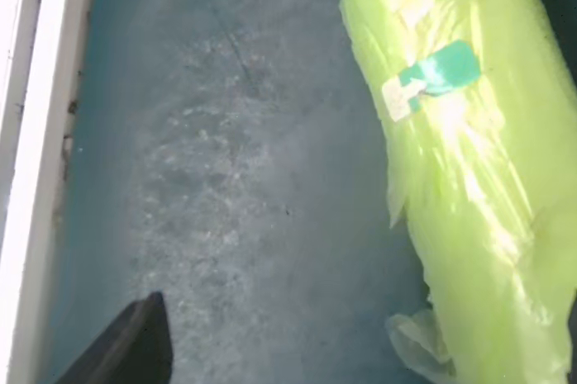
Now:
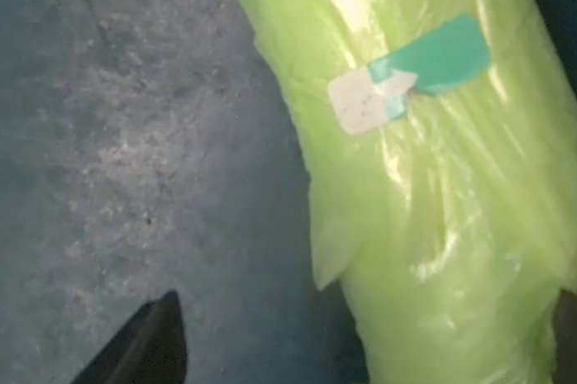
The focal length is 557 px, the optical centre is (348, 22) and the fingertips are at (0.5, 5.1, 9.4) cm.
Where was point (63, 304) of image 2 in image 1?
[225, 282]
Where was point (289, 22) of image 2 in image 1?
[374, 49]
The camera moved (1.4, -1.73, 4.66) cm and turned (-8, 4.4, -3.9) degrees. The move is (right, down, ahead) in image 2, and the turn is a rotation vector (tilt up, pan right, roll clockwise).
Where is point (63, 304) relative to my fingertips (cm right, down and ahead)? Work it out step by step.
Same point in image 1: (225, 282)
Lens distortion: small
Corrected for the turn = (225, 282) rotated by (8, -4.4, 3.9) degrees = (173, 187)
Shift in y = 187 − 304 = -117 px
Pixels from centre = 187 − 22 = 165 px
Depth = (focal length × move down − pixels from centre × move ahead) ÷ shift = (557 × (-1.73) − 165 × 4.66) ÷ (-117) = (-963.61 − 768.9) ÷ (-117) = -1732.51 ÷ (-117) = 14.8 cm
Right of the camera ≈ -7.6 cm
Down from the camera ≈ 7.0 cm
From the fingertips = (right, down, depth) − fingertips = (-7.6, 7.0, 14.8) − (0.5, 5.1, 9.4) = (-8.1, 1.9, 5.4) cm
Is that point where the fingertips would close? no
